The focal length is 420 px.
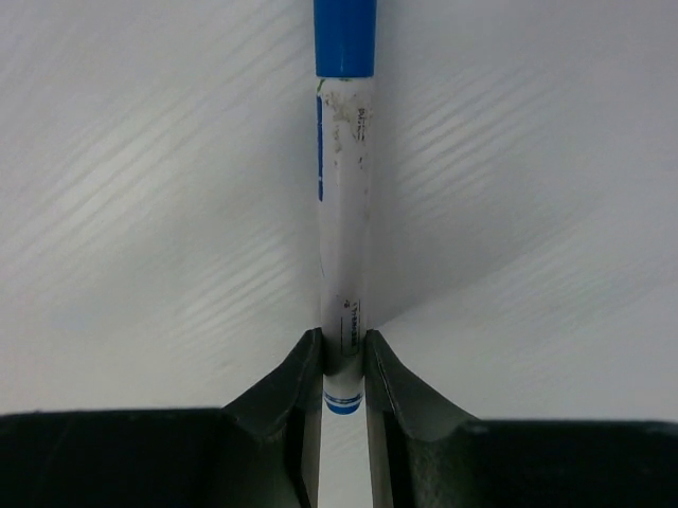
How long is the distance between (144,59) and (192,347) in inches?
4.07

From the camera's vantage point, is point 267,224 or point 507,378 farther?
point 507,378

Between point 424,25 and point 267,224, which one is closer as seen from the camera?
point 424,25

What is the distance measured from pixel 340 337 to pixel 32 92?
11.5 cm

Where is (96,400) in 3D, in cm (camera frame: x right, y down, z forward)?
(-10.9, 6.1, 18.0)

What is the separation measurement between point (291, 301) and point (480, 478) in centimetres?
12.5

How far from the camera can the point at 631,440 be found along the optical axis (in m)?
0.03

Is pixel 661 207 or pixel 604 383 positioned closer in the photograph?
pixel 661 207

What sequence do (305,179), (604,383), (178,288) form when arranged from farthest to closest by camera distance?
(604,383) > (178,288) > (305,179)

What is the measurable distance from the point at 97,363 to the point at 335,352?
106 millimetres

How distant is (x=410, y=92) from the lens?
0.12 m

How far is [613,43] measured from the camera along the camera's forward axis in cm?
11.1

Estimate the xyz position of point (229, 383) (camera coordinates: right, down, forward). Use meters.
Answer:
(-0.049, 0.051, 0.174)

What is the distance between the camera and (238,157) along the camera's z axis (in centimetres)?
12.7

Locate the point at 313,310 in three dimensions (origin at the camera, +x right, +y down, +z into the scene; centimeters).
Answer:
(-1.3, 1.8, 15.5)

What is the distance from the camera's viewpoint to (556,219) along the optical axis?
0.14 meters

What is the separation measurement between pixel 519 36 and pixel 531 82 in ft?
0.04

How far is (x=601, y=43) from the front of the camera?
0.363 feet

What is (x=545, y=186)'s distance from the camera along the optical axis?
130 mm

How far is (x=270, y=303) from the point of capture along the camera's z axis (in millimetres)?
153

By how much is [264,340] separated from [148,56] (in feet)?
0.34

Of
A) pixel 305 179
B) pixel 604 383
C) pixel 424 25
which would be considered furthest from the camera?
pixel 604 383

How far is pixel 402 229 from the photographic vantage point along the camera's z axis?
5.44 inches
